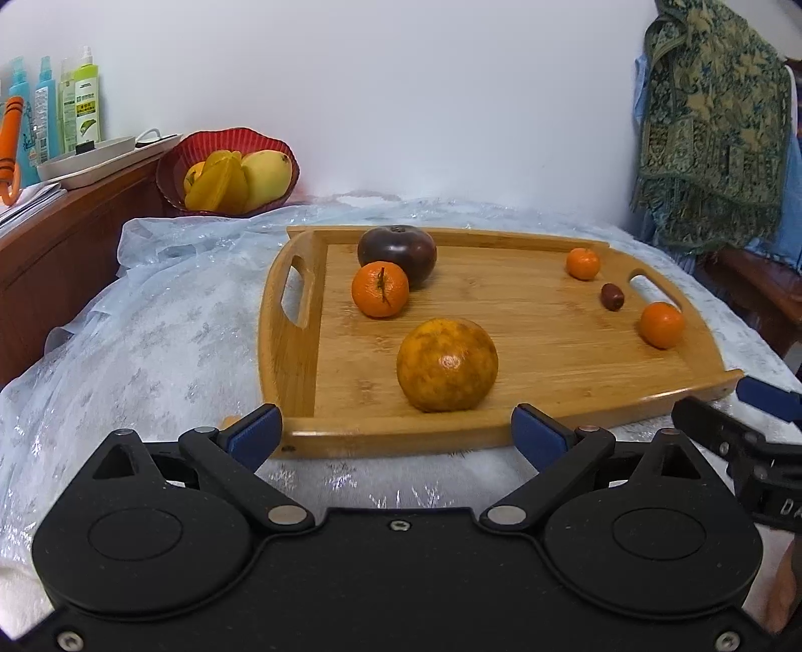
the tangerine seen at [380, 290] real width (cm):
4.1
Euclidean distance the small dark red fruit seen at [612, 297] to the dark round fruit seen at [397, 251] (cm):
20.1
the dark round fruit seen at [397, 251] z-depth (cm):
28.4
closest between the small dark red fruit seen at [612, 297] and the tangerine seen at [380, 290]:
tangerine
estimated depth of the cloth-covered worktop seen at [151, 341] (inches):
9.9
